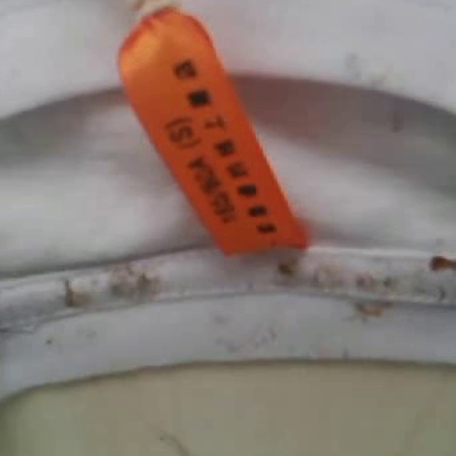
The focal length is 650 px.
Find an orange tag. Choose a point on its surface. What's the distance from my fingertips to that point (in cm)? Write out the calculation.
Where the fingertips would meet: pixel (241, 319), depth ≈ 12.0 cm
Orange tag: pixel (179, 89), depth ≈ 8.7 cm
Ahead = object depth - fingertip depth = 8.7 - 12.0 = -3.3 cm
Right of the fingertips ≈ -0.9 cm
Down from the fingertips ≈ -3.9 cm
Straight-line distance = √(ahead² + right² + down²) = √((-3.3)² + (-0.9)² + (-3.9)²) = 5.2 cm
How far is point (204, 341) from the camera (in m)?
0.12
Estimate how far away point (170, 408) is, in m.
0.12
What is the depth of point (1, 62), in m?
0.09
